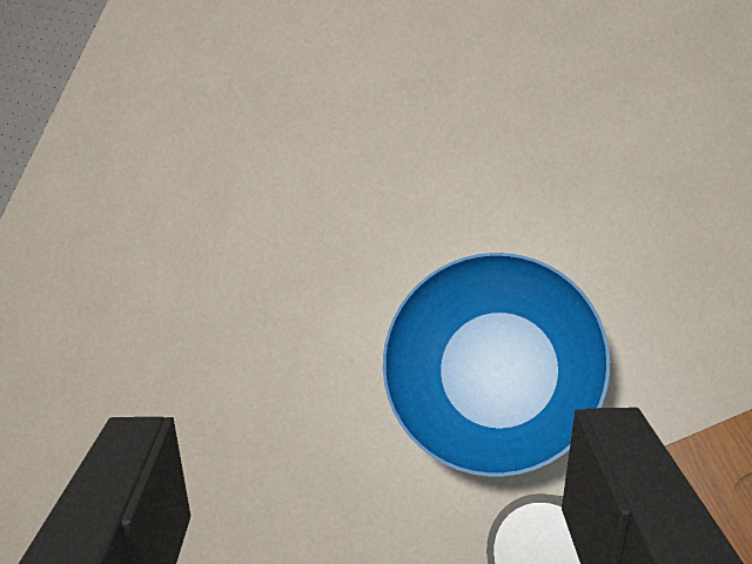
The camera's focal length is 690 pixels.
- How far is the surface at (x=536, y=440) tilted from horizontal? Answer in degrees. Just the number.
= 39
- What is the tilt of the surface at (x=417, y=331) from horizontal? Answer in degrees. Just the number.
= 45
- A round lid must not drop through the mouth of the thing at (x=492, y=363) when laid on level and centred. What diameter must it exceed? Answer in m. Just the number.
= 0.140
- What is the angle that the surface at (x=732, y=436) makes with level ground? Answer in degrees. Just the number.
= 0
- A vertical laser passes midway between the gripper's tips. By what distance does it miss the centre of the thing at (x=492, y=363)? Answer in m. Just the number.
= 0.082
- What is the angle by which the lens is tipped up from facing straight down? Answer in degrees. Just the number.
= 24
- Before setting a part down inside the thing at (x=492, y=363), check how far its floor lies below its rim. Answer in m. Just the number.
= 0.036
